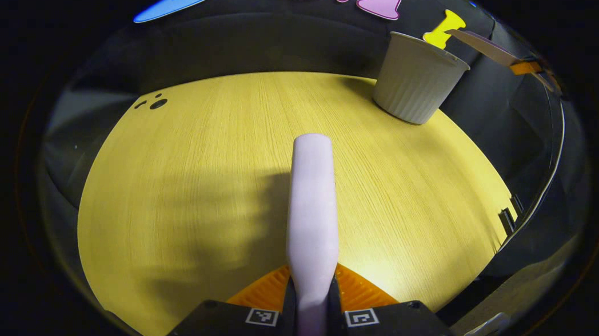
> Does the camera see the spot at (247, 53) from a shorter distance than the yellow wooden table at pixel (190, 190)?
no
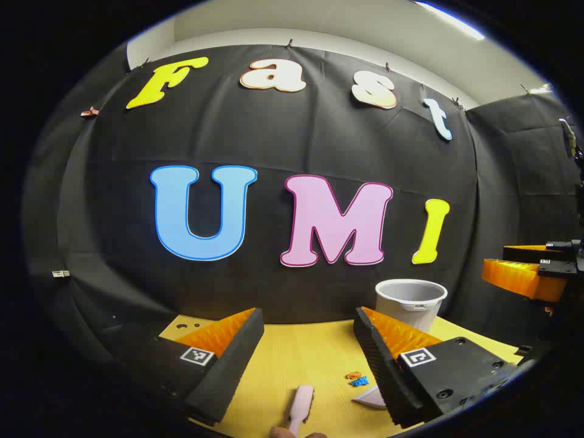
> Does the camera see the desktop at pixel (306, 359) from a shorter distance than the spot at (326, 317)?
yes
